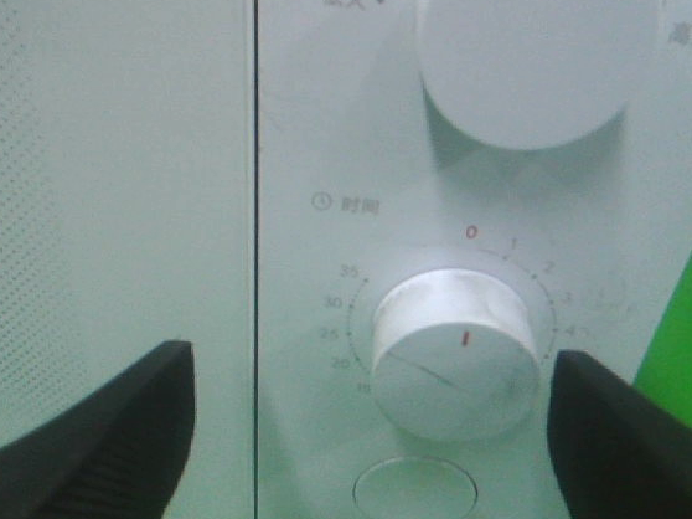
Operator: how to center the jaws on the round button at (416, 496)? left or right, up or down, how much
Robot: About 0.011 m right and 0.063 m down.
